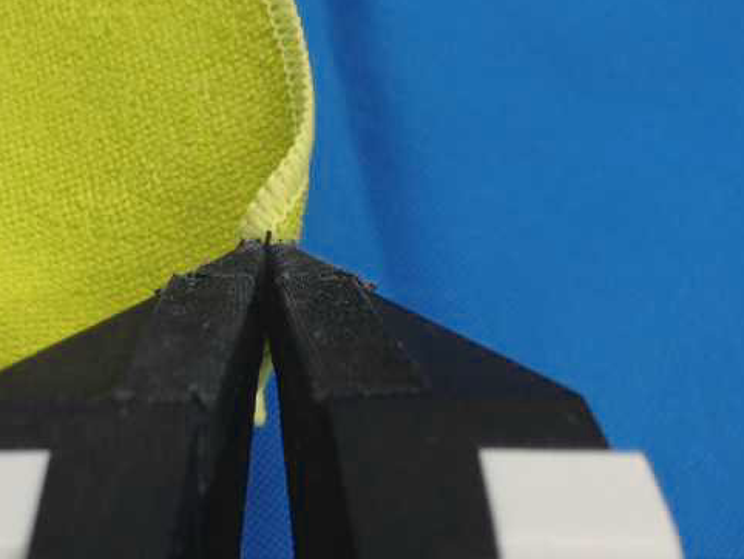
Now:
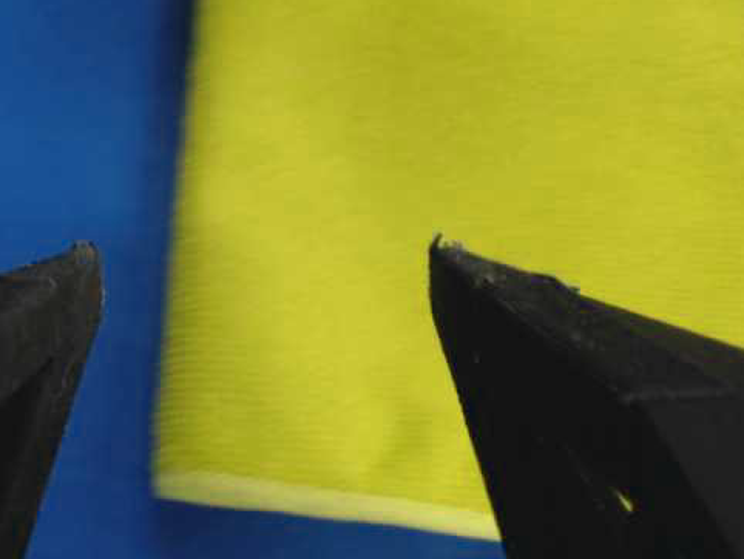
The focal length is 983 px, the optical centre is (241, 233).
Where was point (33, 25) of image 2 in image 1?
out of view
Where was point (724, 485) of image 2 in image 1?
on the gripper
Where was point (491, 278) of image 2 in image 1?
on the gripper
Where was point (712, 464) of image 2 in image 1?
on the gripper
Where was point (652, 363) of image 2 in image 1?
on the gripper
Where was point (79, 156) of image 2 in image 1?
out of view
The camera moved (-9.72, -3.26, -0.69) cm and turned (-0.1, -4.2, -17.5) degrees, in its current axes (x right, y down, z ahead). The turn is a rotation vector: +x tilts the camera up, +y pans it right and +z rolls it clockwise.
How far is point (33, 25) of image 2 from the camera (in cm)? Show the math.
Match in image 1: out of view, so can't triangulate
Estimated depth ≈ 23.8 cm
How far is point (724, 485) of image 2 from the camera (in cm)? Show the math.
Match in image 1: it moves with the camera, so can't triangulate
Estimated depth ≈ 7.4 cm
